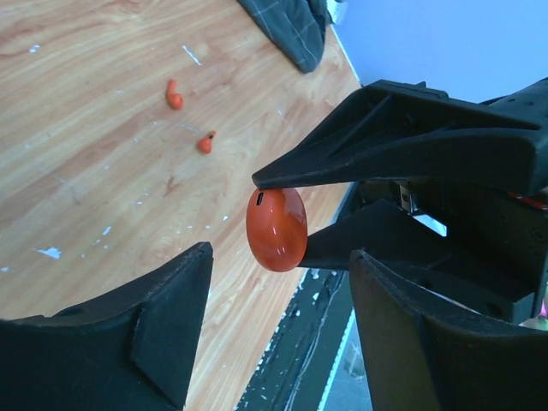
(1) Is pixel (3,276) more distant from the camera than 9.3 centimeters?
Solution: Yes.
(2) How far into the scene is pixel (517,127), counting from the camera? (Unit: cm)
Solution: About 10.7 centimeters.
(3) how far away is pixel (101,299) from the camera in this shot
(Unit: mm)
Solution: About 82 millimeters.
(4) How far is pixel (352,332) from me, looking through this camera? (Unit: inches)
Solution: About 19.6 inches.
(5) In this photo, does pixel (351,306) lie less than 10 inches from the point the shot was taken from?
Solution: No.
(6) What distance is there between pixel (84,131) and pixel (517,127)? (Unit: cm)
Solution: About 29.4 centimeters.
